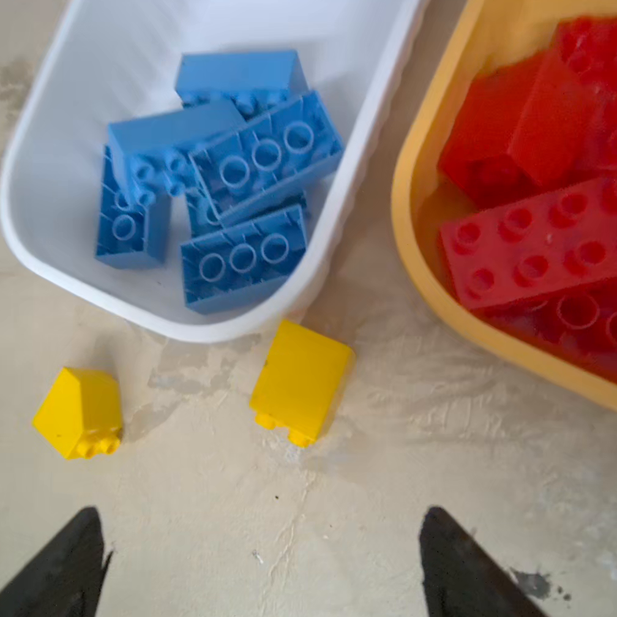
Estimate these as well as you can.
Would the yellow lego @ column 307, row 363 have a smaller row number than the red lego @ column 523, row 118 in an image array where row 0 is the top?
no
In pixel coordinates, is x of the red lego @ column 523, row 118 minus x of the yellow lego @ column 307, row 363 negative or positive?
positive
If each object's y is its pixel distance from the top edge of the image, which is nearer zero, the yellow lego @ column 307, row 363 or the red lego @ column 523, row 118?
the red lego
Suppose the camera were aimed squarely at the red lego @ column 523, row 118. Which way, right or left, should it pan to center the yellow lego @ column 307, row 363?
left
